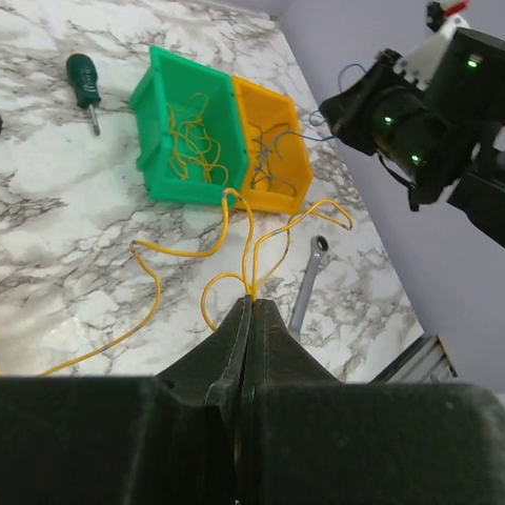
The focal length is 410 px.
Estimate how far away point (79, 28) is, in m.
0.53
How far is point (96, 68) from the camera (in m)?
0.53
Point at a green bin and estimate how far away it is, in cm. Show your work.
Pixel: (179, 83)
Endpoints: (181, 57), (197, 203)
Size in the image = √((197 − 181)² + (203 − 57)²) = 147 px
True size ≈ 18.6 cm
Distance = focal length × true size ÷ size in the image = 410 × 18.6 ÷ 147 = 51.9 cm
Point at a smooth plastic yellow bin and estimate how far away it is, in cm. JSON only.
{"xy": [267, 113], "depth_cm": 65.0}
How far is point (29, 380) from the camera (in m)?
0.03
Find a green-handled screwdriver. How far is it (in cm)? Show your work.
Pixel: (80, 68)
Endpoints: (76, 54), (99, 134)
Size in the image = √((99 − 76)² + (134 − 54)²) = 83 px
True size ≈ 9.4 cm
Distance = focal length × true size ÷ size in the image = 410 × 9.4 ÷ 83 = 46.4 cm
